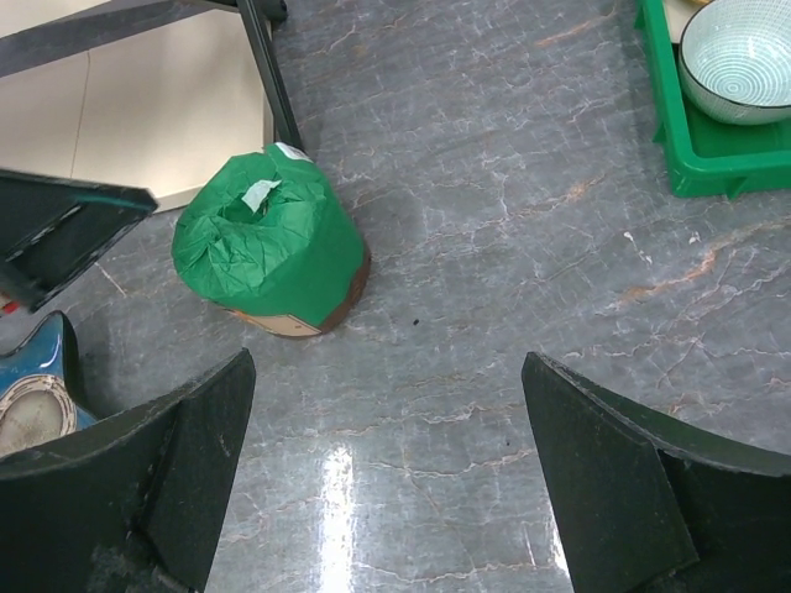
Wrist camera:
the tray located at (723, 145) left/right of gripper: Right
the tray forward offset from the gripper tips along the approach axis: 26.2 centimetres
